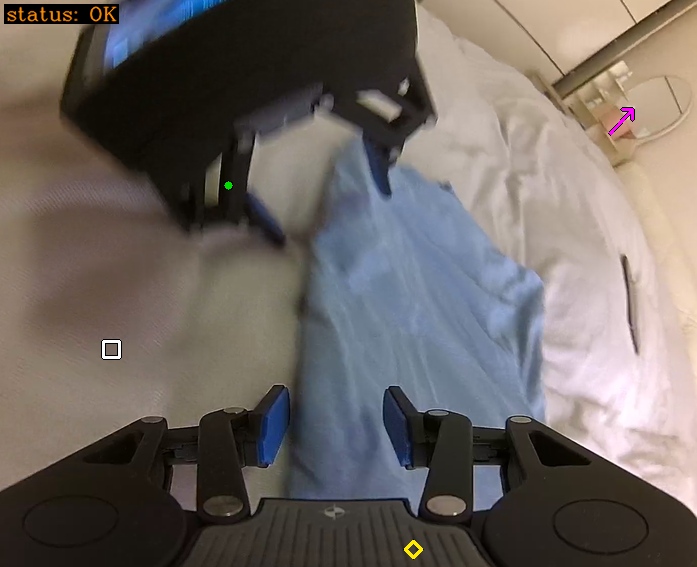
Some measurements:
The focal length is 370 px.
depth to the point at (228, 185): 179 millimeters
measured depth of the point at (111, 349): 133 millimeters
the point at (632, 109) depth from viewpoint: 1147 millimeters
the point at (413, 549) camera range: 44 millimeters
